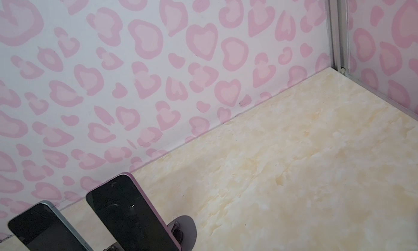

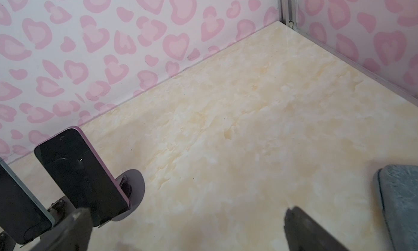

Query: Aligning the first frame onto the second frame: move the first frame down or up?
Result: up
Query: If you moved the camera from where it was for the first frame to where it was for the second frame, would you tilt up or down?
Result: down
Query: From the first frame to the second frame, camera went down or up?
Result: down
